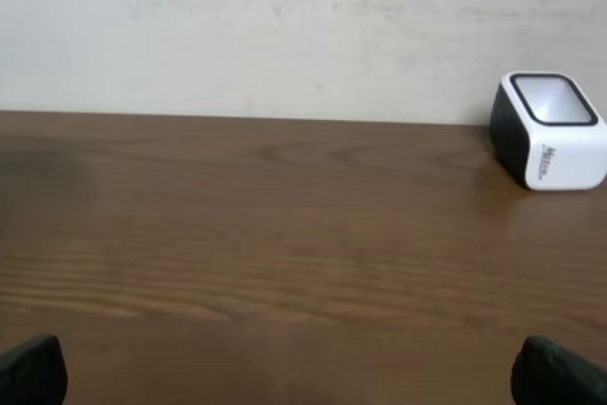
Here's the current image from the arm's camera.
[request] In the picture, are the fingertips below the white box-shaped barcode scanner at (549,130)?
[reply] yes
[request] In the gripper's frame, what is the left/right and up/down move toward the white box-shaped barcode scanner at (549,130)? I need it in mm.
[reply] 248 mm right and 67 mm down
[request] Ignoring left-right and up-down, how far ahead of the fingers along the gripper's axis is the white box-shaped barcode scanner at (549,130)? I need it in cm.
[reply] 35 cm
